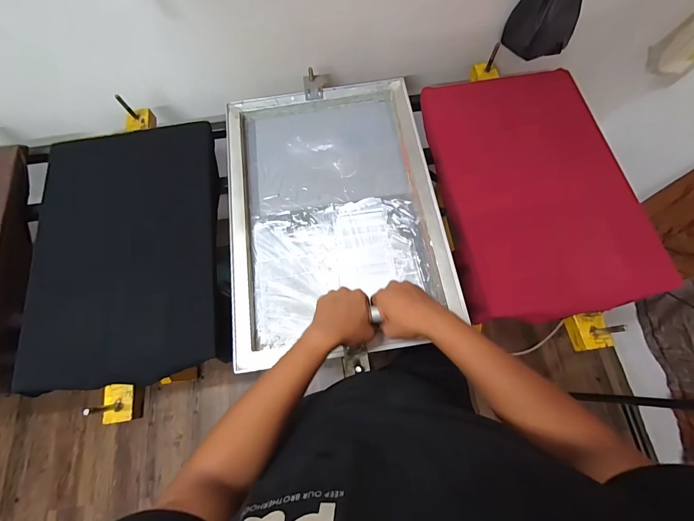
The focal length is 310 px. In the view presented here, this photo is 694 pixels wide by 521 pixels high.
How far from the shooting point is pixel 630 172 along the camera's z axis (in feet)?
4.12

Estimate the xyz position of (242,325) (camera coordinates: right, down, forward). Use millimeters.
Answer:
(-212, 132, 631)

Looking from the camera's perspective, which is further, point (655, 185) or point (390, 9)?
point (655, 185)

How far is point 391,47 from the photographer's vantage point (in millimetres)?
964

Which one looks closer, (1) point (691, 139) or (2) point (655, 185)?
(1) point (691, 139)

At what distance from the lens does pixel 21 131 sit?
1060 millimetres

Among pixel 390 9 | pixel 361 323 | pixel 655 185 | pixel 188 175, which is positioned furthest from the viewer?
pixel 655 185

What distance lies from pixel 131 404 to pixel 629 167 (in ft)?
5.98

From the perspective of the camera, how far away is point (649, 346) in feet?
4.06

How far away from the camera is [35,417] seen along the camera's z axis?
55.25 inches

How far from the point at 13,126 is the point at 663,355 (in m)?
2.46

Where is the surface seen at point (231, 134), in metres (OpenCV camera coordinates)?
(-0.293, -0.317, 0.787)

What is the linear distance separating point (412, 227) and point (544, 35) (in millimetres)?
589

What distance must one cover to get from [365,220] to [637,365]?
141.3cm

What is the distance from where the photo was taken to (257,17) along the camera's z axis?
85.6 cm

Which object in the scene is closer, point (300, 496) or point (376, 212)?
point (300, 496)

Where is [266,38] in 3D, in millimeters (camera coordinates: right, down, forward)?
(-234, -647, 907)

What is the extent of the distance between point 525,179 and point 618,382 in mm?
1279

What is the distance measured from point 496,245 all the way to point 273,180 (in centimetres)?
53.5

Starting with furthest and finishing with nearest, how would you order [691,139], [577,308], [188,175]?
1. [691,139]
2. [188,175]
3. [577,308]

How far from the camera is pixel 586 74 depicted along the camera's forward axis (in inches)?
42.85

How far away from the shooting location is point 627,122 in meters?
1.25

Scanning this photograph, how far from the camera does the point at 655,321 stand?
1.20 m
